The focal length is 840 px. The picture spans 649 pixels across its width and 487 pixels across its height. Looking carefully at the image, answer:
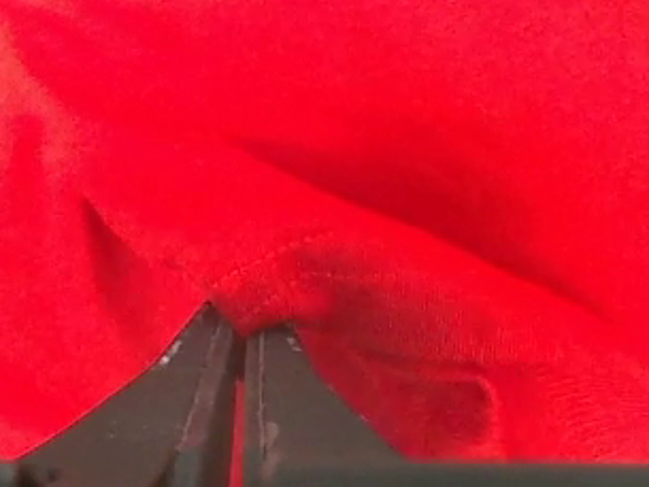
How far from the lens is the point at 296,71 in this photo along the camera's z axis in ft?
0.437

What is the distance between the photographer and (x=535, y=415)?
14.0 cm

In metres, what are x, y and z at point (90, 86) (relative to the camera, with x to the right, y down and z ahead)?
(-0.039, -0.026, 0.136)

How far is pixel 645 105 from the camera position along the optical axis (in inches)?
5.23

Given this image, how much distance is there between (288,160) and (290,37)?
0.020 m

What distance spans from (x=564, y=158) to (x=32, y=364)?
0.330 feet

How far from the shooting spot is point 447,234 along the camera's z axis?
141mm

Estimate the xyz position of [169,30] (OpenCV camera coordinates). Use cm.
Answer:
(-2.5, -3.4, 13.3)

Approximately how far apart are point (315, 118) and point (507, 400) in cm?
5.6

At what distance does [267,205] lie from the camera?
0.135 metres

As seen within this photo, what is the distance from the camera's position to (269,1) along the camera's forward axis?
129 millimetres

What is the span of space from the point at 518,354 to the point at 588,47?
1.94 inches

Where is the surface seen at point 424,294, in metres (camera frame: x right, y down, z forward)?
(0.016, 0.008, 0.133)

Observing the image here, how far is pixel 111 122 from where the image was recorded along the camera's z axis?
5.36 inches

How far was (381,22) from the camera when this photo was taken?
0.129 metres

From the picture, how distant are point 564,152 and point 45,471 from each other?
3.71 inches

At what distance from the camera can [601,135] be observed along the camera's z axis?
0.134 m

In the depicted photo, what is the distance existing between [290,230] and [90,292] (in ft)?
0.130
